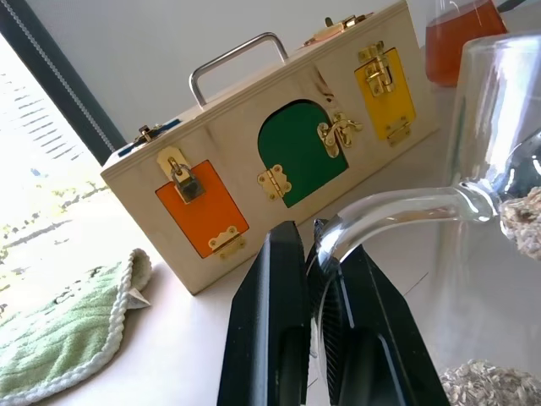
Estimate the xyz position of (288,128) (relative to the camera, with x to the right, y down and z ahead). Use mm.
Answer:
(14, -60, 268)

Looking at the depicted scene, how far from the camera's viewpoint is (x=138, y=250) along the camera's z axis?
0.351 meters

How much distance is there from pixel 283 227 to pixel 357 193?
0.230 meters

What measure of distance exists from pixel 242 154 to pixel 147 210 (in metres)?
0.083

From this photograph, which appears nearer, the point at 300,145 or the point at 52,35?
the point at 300,145

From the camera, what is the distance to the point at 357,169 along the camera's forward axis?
1.004ft

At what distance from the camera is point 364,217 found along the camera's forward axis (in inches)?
3.15

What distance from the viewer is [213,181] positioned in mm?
258

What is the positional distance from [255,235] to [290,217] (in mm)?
34

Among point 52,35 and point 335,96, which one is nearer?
point 335,96

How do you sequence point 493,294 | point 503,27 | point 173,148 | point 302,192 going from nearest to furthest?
point 493,294 < point 173,148 < point 302,192 < point 503,27

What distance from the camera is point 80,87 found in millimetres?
580

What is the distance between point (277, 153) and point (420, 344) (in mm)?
221

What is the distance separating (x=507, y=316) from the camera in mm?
144

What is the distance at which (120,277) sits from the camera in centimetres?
31.6

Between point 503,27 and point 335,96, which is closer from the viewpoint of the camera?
point 335,96

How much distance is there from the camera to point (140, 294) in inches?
12.12

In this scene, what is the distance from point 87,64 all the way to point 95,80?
0.090ft

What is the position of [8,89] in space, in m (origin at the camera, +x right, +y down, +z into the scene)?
(-0.469, -0.205, 0.587)

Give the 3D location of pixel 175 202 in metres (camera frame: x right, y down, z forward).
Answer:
(-0.072, -0.001, 0.252)

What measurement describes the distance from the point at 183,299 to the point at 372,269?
0.246 metres

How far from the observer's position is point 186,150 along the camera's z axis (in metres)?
0.243

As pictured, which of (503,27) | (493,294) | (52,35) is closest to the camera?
(493,294)
